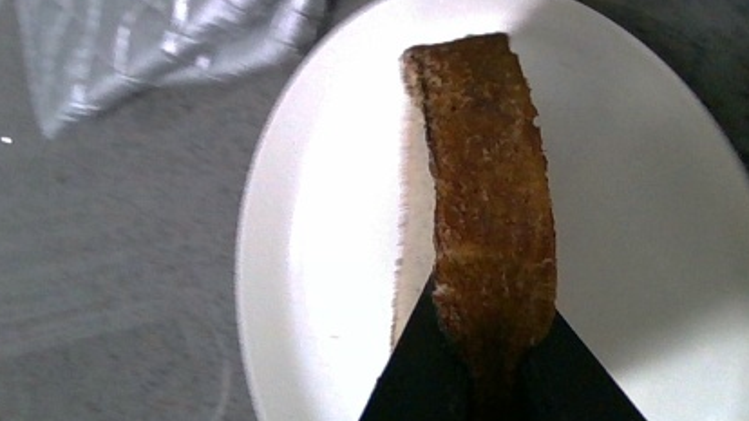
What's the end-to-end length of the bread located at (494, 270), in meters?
0.041 m
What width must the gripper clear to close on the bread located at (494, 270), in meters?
0.013 m
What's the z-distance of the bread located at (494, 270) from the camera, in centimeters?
7.8 cm
